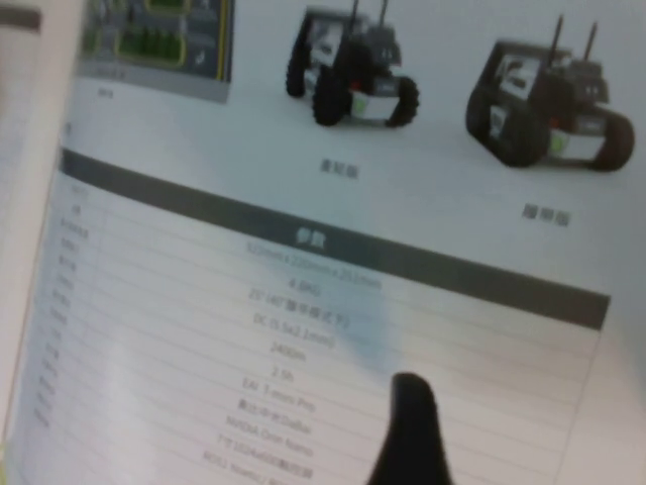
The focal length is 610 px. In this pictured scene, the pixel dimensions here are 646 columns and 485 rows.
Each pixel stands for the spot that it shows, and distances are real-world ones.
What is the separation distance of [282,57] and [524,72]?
0.056 meters

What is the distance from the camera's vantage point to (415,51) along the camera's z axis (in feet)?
0.437

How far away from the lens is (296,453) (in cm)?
14.9

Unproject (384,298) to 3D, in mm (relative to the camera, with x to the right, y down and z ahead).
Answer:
(14, 9, 138)

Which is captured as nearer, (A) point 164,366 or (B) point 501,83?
(B) point 501,83

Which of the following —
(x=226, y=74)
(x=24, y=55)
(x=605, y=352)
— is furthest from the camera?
(x=24, y=55)

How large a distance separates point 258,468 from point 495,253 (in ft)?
0.259

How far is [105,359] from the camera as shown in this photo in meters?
0.176

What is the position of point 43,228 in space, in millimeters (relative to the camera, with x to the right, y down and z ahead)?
(-87, -9, 193)

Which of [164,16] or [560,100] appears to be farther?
[164,16]

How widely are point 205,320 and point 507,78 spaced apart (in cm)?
9.3

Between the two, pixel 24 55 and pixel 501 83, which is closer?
pixel 501 83

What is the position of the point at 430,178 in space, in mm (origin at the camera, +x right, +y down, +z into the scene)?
(24, -17, 133)

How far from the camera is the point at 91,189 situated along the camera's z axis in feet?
0.585

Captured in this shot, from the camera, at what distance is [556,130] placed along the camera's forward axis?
0.122 metres

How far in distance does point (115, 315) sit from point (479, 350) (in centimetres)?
10.1

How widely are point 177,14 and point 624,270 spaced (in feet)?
0.407

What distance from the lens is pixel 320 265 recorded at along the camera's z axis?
0.145 m

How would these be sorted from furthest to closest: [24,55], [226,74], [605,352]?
[24,55] > [226,74] > [605,352]

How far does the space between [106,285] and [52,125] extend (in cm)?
5.6

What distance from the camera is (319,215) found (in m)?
0.144

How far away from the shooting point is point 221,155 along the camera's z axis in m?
0.156

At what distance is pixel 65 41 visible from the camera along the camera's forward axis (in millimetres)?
187
